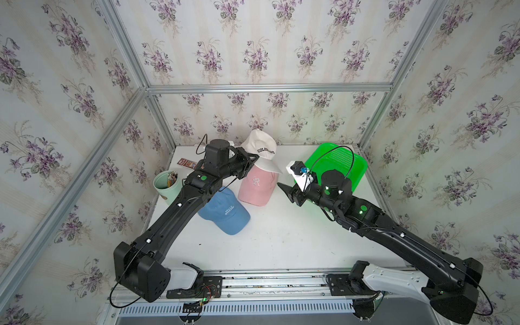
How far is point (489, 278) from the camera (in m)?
0.610
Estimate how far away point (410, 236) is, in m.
0.446
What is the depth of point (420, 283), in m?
0.489
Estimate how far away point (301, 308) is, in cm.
70.9
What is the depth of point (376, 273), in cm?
60.7
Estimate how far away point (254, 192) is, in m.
0.986
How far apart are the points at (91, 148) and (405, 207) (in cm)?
130.2
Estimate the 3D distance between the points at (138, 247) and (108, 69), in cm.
70.6
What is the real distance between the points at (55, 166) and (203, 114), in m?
0.671
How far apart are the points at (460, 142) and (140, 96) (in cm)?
127.9
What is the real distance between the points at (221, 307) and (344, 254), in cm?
52.4
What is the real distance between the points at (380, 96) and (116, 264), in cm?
123.5
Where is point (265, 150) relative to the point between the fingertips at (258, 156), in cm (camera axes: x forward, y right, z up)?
4.5, 2.7, 2.5
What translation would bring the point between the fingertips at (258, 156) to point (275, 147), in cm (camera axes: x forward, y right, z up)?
9.5, 6.8, 4.3
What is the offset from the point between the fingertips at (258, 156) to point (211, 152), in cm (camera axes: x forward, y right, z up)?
-19.6, -12.5, 0.6
